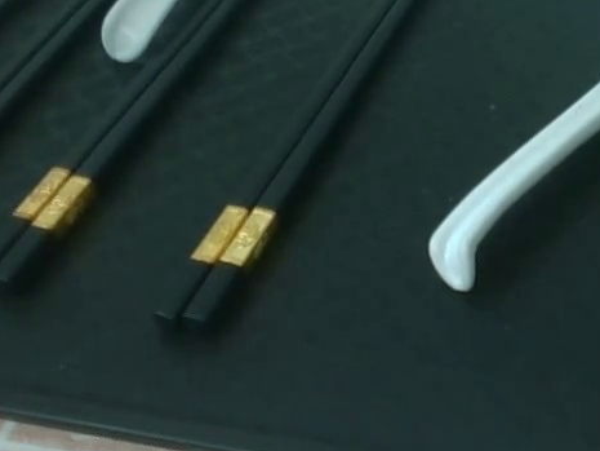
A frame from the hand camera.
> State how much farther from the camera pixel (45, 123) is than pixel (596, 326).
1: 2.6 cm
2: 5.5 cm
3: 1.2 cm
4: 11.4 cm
4: 11.4 cm
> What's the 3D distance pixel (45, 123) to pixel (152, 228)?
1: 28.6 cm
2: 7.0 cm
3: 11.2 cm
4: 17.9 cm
2: 7.0 cm
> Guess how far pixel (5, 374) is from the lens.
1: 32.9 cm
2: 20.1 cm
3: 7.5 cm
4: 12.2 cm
1: 32.9 cm
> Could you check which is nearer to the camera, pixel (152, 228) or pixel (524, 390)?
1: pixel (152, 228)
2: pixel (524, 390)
2: pixel (524, 390)
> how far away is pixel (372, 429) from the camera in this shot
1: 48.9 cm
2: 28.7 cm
2: 28.7 cm
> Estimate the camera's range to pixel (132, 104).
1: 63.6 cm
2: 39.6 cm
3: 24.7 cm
2: 39.6 cm
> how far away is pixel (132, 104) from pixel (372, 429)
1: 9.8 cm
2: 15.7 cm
2: 15.7 cm
